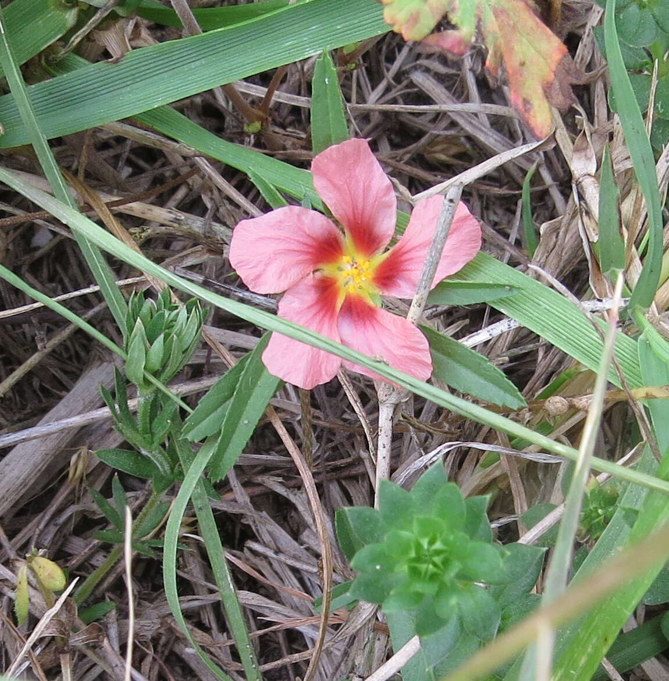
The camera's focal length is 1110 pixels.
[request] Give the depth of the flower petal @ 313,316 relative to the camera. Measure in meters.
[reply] approx. 0.117 m
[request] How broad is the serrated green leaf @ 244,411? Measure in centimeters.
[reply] approx. 0.3 cm
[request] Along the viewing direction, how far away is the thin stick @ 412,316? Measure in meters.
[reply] approx. 0.111 m
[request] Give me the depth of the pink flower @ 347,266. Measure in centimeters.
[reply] approx. 12.3 cm
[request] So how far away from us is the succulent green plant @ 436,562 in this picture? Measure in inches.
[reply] approx. 3.9 in
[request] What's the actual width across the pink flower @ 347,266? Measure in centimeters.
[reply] approx. 2.3 cm
